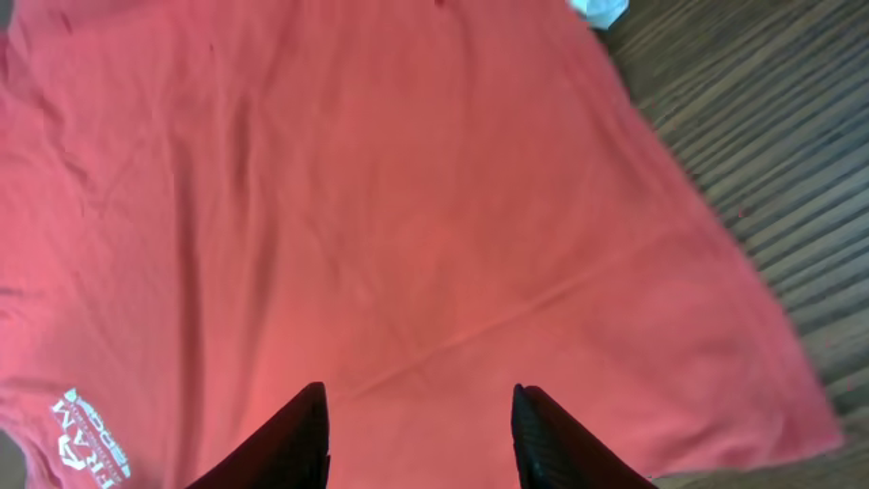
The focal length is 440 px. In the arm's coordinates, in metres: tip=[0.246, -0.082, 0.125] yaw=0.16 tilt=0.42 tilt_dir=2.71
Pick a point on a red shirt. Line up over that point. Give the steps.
Red shirt: pixel (380, 204)
Where the gripper would land: (527, 263)
Offset right in the image ≈ -0.082 m
Offset up in the image ≈ 0.026 m
Image right, in the arm's axes = (cos(yaw), sin(yaw)) = (cos(0.16), sin(0.16)) = (0.987, 0.159)
Image up, in the arm's axes = (-sin(yaw), cos(yaw)) = (-0.159, 0.987)
Move = offset right × image right + offset up × image up = -0.082 × (0.987, 0.159) + 0.026 × (-0.159, 0.987) = (-0.085, 0.013) m
Target = tip + move = (0.246, -0.082) + (-0.085, 0.013) = (0.161, -0.069) m
Length of the move = √((-0.085)² + 0.013²) = 0.086 m
Already lined up (within 0.02 m)? 0.086 ≥ 0.02, so no
